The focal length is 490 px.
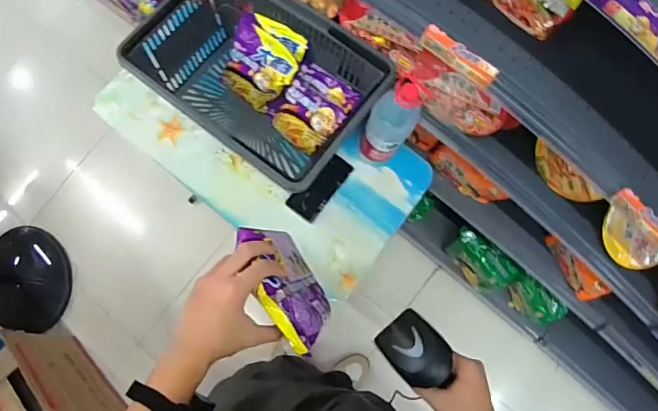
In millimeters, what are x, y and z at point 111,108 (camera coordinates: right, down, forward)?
(-519, -235, 1061)

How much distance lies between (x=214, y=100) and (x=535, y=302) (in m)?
1.01

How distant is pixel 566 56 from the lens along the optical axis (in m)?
0.69

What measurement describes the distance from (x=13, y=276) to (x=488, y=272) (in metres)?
1.57

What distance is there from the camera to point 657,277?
84.7 cm

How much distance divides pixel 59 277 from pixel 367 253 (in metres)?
1.04

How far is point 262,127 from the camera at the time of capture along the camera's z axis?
3.535 feet

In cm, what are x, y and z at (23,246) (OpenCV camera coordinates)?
(-114.9, 15.5, 155.9)

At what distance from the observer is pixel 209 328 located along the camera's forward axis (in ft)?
1.57

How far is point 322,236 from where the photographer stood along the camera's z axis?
40.77 inches

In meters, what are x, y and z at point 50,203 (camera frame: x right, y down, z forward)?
(-1.036, -0.011, 1.595)

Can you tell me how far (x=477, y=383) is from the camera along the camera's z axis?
54.6 centimetres

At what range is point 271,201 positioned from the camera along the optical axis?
102.8 centimetres

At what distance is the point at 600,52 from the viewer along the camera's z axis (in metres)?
0.67

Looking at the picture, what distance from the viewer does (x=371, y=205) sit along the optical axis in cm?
106.3
